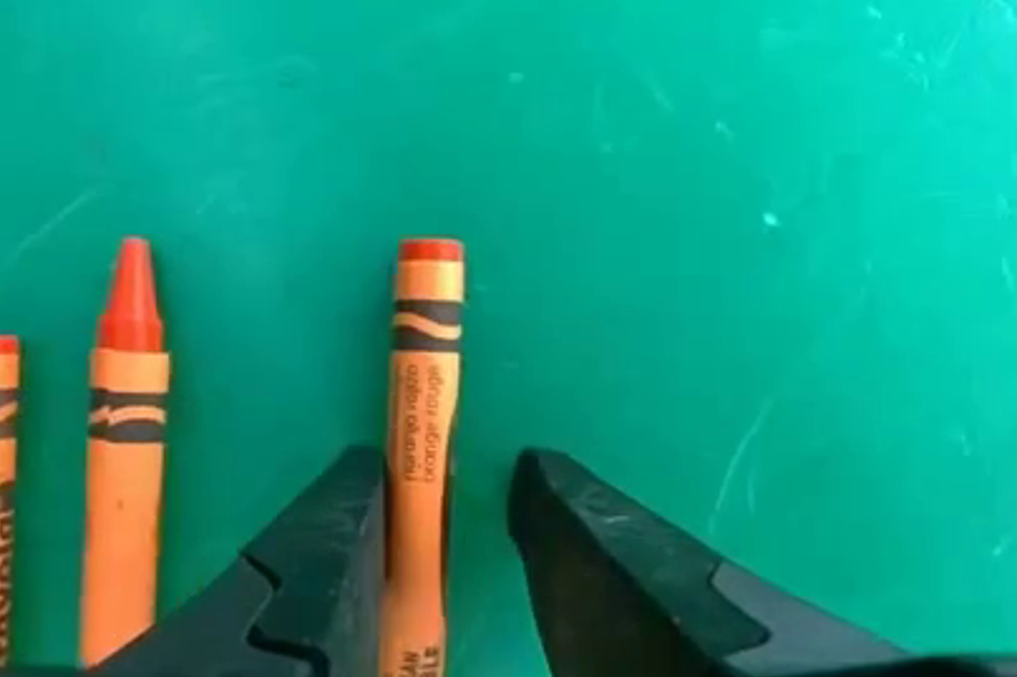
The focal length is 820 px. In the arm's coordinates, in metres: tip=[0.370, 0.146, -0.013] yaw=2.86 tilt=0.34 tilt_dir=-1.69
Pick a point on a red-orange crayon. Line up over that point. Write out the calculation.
Red-orange crayon: at (127, 361)
Spot straight below the gripper: (472, 495)
Error right in the picture ≈ -0.039 m
Error up in the picture ≈ 0.018 m
Picture right, in the arm's axes = (cos(yaw), sin(yaw)) = (cos(2.86), sin(2.86)) = (-0.961, 0.278)
Picture up, in the arm's axes = (-sin(yaw), cos(yaw)) = (-0.278, -0.961)
Move = error right × picture right + error up × picture up = -0.039 × (-0.961, 0.278) + 0.018 × (-0.278, -0.961) = (0.032, -0.028) m
Goal = tip + move = (0.370, 0.146) + (0.032, -0.028) = (0.402, 0.118) m
Length of the move = √(0.032² + (-0.028)²) = 0.043 m
Lined up before the move (within 0.02 m)? 0.043 ≥ 0.02, so no
